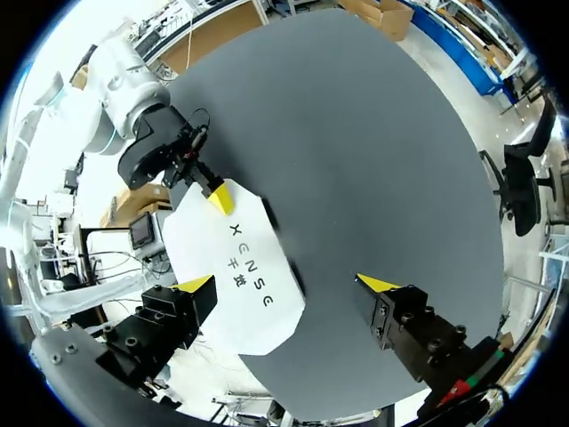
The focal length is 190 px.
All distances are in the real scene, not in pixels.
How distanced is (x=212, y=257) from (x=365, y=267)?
239mm

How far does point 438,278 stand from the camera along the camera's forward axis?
0.25m

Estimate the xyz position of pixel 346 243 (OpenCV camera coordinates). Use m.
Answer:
(0.099, 0.049, 0.297)

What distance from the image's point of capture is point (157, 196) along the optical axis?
1107 mm

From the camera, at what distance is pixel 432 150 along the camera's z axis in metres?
0.26

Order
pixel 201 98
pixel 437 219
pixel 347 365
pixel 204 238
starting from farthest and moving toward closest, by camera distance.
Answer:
pixel 201 98 > pixel 347 365 > pixel 437 219 > pixel 204 238

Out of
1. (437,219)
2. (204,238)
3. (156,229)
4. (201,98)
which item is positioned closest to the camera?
(204,238)

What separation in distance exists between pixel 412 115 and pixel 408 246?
258 millimetres

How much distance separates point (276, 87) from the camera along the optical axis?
1.097 ft

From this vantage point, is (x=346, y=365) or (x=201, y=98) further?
(x=201, y=98)

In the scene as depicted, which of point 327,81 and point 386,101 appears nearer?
point 386,101

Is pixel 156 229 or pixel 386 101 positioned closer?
pixel 386 101

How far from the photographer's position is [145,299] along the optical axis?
60 mm

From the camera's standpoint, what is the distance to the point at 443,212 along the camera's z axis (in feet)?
0.84

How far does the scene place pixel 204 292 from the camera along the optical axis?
0.09m

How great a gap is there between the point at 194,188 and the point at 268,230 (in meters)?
0.13

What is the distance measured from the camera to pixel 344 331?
0.29m

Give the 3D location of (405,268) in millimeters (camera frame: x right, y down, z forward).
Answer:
(210, 95, 271)

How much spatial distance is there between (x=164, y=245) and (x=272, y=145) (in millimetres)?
1002

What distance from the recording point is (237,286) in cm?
21.8

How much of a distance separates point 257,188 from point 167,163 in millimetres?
167

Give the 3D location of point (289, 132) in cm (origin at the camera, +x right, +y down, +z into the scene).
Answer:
(0.5, -15.2, 32.4)

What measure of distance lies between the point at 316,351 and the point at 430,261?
0.927 ft
